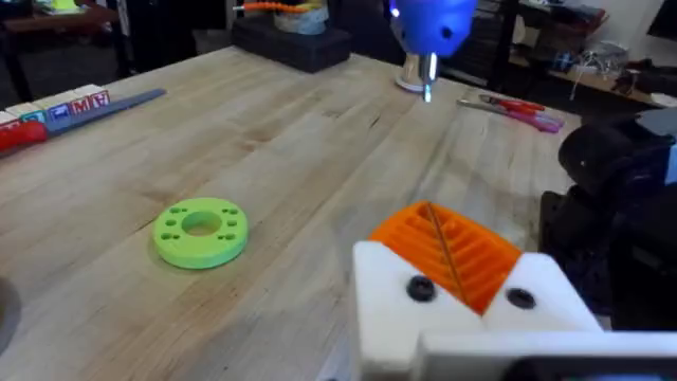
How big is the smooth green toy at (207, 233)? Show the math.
Physical size ≈ 8.6 cm
Edges: (153, 233), (246, 233)
Size in the image = 246 − 153 = 93 px
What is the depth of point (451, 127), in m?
0.693
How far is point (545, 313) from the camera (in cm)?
10.3
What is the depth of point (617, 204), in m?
0.363
